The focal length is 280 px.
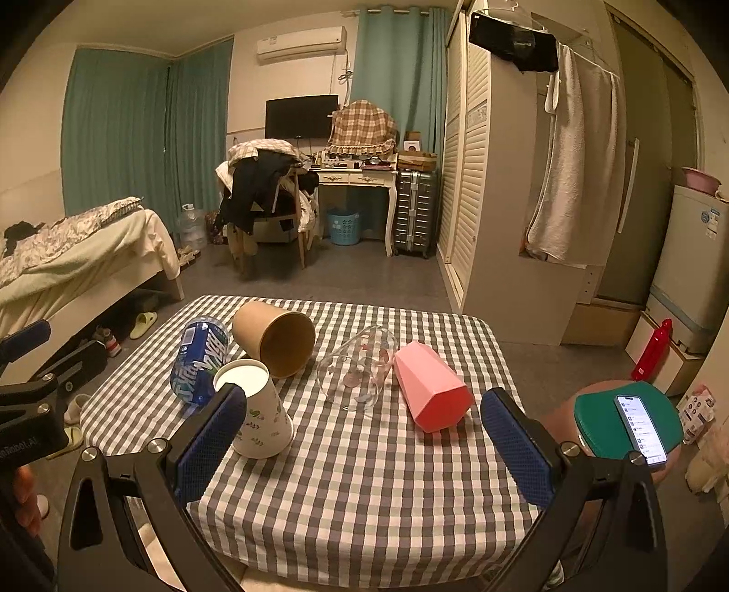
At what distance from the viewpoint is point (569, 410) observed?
34.5cm

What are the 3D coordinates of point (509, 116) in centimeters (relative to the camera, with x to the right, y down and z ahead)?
(56.0, -70.3, 82.6)

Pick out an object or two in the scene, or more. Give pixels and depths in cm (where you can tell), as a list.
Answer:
- pink cup [431,387]: 25.1 cm
- white paper cup [257,417]: 21.2 cm
- checked table [365,479]: 21.8 cm
- phone [639,424]
- blue plastic bottle [200,360]: 26.4 cm
- brown paper cup [273,337]

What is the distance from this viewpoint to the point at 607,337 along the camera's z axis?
1181mm

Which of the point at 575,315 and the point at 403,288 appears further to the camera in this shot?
the point at 403,288

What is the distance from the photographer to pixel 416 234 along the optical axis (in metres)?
2.236

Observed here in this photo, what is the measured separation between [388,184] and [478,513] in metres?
2.167

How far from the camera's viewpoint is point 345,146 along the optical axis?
219.1 centimetres

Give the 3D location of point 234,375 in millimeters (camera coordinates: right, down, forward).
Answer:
(-118, 71, 230)

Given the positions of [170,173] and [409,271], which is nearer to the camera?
[409,271]

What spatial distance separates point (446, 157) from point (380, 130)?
2.042 feet

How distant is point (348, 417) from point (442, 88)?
269.4cm

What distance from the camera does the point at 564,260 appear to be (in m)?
0.991

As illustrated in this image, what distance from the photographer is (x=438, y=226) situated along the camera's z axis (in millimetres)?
2414

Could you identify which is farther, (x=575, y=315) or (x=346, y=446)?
(x=575, y=315)

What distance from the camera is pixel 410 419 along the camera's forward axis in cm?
28.6

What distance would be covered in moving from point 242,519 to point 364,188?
2.561 metres

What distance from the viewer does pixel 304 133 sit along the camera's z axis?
2.319m
